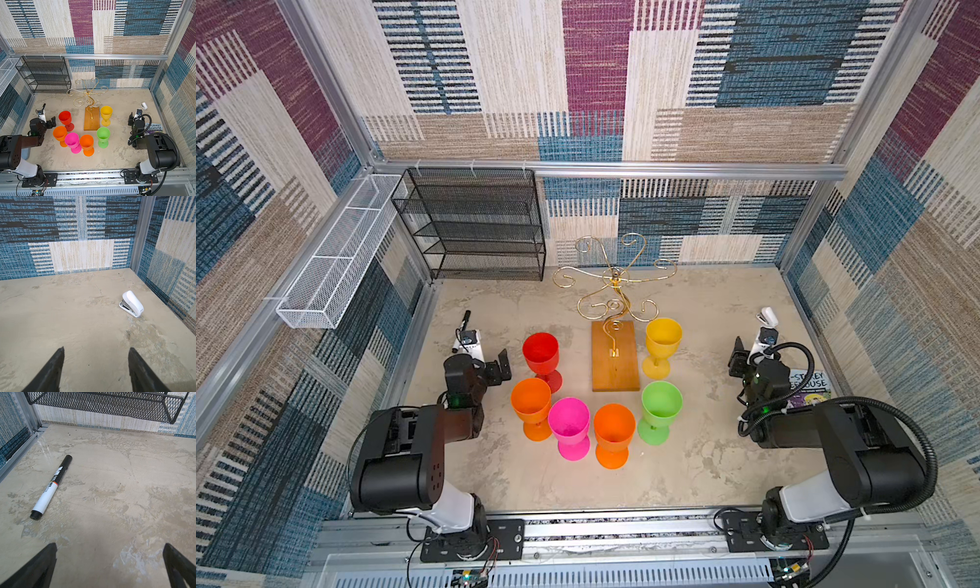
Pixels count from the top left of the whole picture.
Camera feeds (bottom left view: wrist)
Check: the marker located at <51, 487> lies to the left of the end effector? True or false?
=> True.
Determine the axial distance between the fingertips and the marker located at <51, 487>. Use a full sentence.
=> Depth-wise, along the approach, the marker located at <51, 487> lies in front of the fingers by 11.4 cm.
